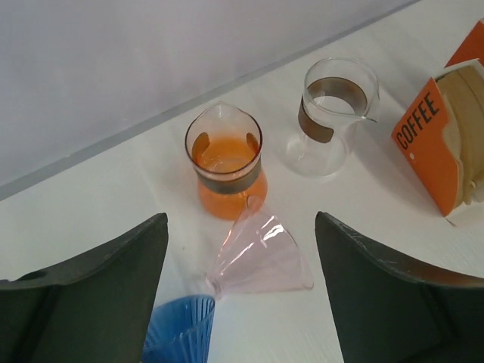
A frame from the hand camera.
Input: How far forward until the jaws are level with the pink dripper at (261, 253)?
[A] 179 mm [B] 265 mm [C] 81 mm [D] 120 mm
Output: [C] 81 mm
Input: tool tip to the blue dripper at (177, 329), distance please
[A] 116 mm [B] 209 mm [C] 64 mm [D] 378 mm
Output: [B] 209 mm
Input: how far left or right do the fingers have to go to be in line with the pink dripper at (261, 253)
[A] 22 mm left [B] 22 mm right
Output: [B] 22 mm right
